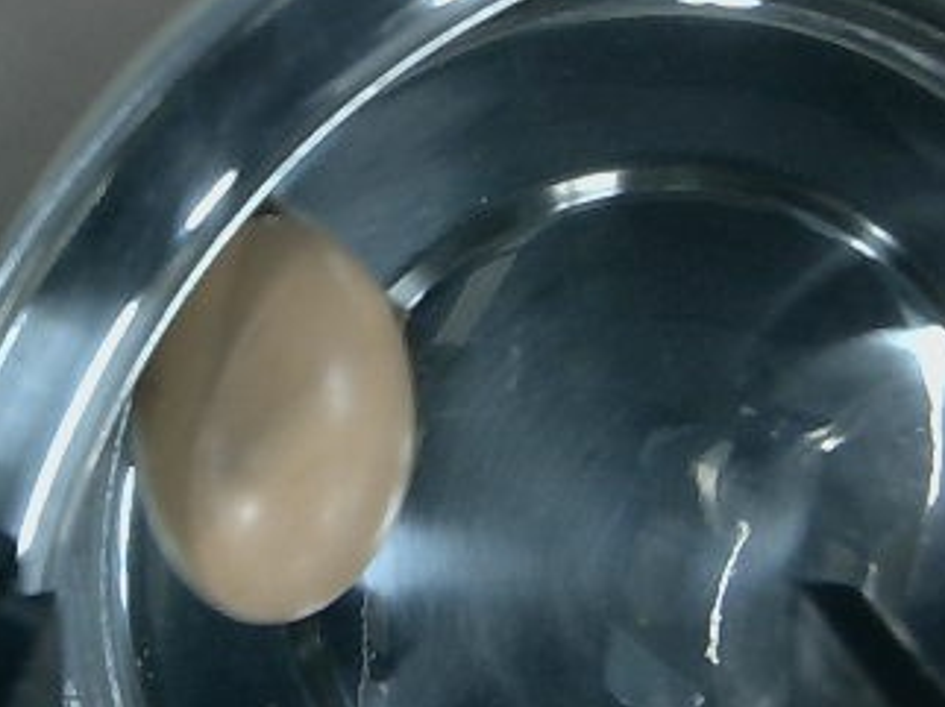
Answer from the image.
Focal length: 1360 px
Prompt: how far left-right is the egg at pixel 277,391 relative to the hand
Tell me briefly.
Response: Roughly 1.8 centimetres to the left for the egg at pixel 277,391.

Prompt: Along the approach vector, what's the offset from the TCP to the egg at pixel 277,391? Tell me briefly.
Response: 3.9 centimetres ahead.

